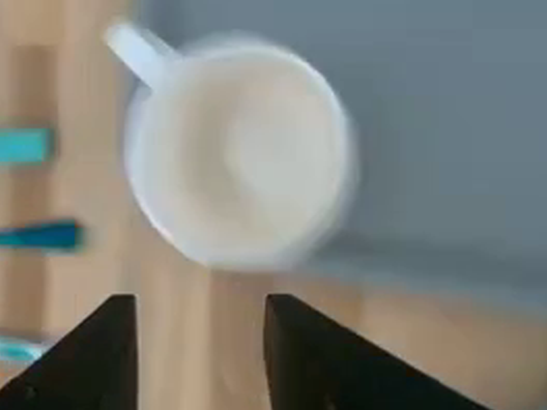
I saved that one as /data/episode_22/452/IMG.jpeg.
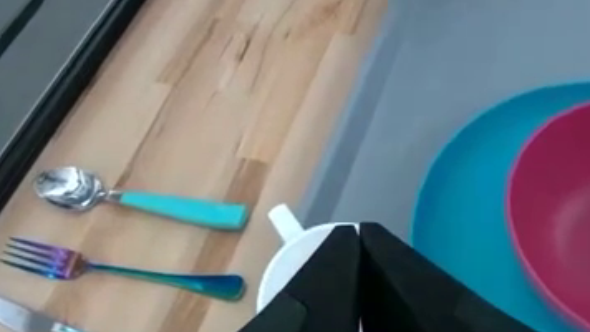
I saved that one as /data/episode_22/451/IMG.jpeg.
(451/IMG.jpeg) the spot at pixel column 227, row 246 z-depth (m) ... 0.419
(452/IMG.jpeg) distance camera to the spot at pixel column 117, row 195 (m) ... 0.367
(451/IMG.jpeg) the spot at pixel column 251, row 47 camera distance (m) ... 0.524
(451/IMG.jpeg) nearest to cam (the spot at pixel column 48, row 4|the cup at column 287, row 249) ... cup at column 287, row 249
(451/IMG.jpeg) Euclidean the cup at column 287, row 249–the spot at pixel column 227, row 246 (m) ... 0.125
